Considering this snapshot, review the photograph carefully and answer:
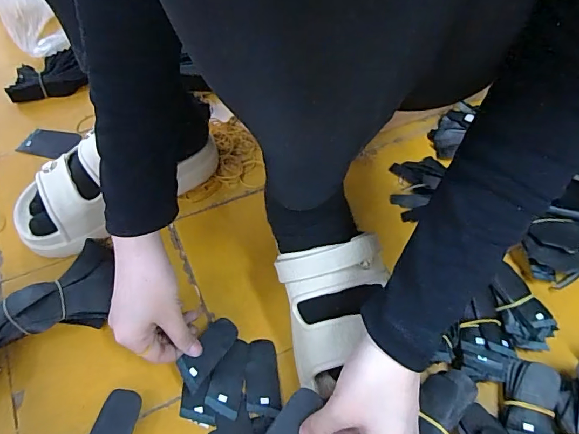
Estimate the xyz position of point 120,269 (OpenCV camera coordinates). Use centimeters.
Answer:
(-14.5, 4.5, 35.7)

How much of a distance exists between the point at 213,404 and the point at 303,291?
0.447 feet

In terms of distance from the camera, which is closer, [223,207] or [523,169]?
[523,169]

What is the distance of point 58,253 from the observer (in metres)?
0.47

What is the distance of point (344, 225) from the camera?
428 mm

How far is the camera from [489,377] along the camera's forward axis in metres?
0.41

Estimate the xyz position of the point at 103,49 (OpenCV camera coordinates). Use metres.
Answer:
(-0.142, -0.128, 0.321)

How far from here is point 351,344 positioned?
367 millimetres

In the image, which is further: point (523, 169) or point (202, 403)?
point (202, 403)

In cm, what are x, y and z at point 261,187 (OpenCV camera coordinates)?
(-3.7, -3.7, 54.9)

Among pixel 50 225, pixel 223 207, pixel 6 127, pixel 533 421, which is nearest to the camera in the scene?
pixel 533 421

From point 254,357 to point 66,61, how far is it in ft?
1.72

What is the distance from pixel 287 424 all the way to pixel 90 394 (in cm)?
19.4

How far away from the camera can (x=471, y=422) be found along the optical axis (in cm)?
38.4

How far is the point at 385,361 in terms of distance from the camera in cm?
29.2

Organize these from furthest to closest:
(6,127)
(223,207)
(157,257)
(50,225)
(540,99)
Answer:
(6,127) → (223,207) → (50,225) → (157,257) → (540,99)

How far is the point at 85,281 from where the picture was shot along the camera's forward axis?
16.88 inches

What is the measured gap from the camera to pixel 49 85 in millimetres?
613

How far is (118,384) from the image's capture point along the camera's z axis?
402mm

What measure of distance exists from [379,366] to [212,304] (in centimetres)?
21.8

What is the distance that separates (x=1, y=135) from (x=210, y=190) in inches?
12.60

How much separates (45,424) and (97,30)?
1.140ft
